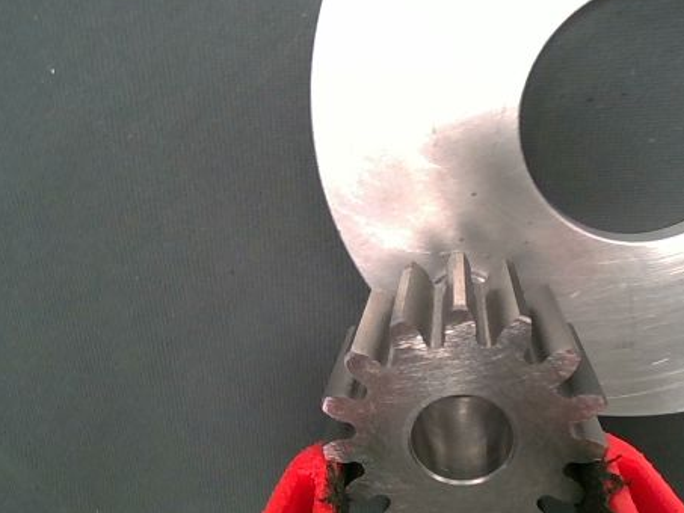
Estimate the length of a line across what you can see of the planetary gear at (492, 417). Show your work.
Real span ~ 3.7 cm
Endpoints: (347, 337), (575, 462)
Span in the image = sqrt((575 - 347)**2 + (462 - 337)**2) = 260 px
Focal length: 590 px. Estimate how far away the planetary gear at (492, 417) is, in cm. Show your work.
Distance = focal length * real span / span in the image = 590 * 3.7 / 260 = 8.4 cm
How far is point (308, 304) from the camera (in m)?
0.146
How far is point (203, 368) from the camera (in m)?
0.157
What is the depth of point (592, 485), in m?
0.082
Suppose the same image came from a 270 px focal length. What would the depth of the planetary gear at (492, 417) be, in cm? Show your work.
Distance = focal length * real span / span in the image = 270 * 3.7 / 260 = 3.8 cm
